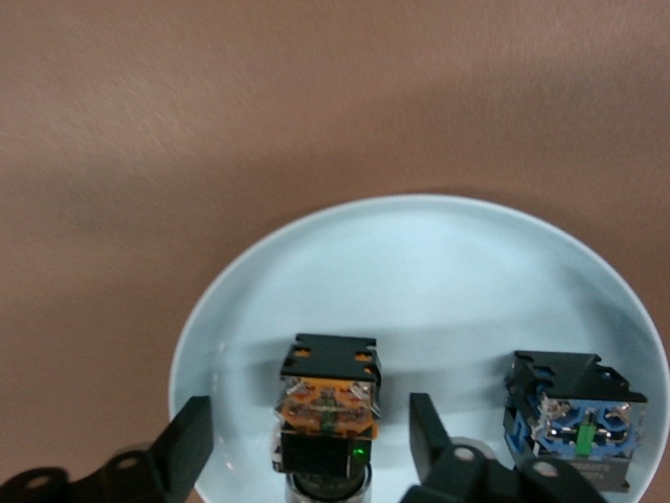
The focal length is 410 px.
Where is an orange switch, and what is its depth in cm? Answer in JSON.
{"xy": [328, 403], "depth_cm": 13.6}
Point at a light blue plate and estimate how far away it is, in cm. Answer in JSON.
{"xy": [419, 272], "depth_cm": 14.5}
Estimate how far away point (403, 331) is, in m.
0.154
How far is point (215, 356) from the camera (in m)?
0.159
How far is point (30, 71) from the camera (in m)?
0.138
